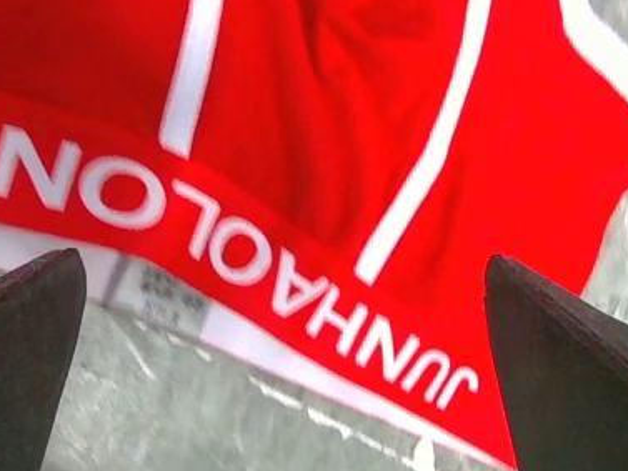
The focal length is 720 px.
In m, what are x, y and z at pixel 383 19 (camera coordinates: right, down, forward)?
(0.024, -0.074, 0.242)

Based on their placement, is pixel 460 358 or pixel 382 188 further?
pixel 460 358

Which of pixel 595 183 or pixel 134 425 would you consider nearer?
pixel 134 425

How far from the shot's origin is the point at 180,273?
8.58 inches

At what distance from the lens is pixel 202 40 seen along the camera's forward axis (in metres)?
0.214

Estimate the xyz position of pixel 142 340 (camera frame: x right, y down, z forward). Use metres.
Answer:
(-0.053, 0.032, 0.224)

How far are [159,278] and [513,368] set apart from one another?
0.405 feet

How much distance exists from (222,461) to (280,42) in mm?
139

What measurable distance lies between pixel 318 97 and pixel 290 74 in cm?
1.3

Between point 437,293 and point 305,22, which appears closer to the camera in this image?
point 305,22

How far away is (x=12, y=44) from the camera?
0.187m

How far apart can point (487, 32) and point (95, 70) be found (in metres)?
0.144

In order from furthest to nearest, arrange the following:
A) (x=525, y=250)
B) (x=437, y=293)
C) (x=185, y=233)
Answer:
(x=525, y=250), (x=437, y=293), (x=185, y=233)

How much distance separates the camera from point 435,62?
253 millimetres

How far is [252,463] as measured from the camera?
0.250 m

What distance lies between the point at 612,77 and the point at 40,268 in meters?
0.265

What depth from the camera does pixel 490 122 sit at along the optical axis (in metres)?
0.277

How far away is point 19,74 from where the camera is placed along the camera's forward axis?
189mm

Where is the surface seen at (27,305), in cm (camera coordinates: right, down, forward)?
(-4.8, 1.2, 12.0)

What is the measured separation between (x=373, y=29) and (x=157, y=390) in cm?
13.8

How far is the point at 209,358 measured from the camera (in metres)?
0.237

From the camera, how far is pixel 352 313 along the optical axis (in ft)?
0.850

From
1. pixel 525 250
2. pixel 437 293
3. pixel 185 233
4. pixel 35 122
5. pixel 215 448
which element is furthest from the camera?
pixel 525 250
